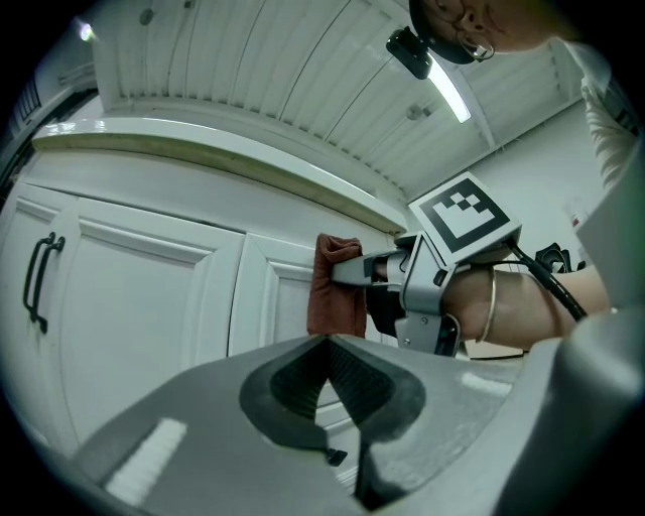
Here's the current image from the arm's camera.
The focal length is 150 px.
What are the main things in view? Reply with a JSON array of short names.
["white cabinet", "black door handles", "reddish-brown cloth", "hand-held gripper", "black and white square marker", "person", "bracelet", "ceiling light", "gripper jaws"]
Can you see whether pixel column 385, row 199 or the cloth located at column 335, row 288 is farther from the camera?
Pixel column 385, row 199
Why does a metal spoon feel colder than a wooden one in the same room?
Metal conducts heat away from your hand faster than wood does.
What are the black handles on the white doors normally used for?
They are used for pulling the cabinet doors open and pushing them shut.
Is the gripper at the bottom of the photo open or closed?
Its dark jaws meet at the tips, so it looks closed.
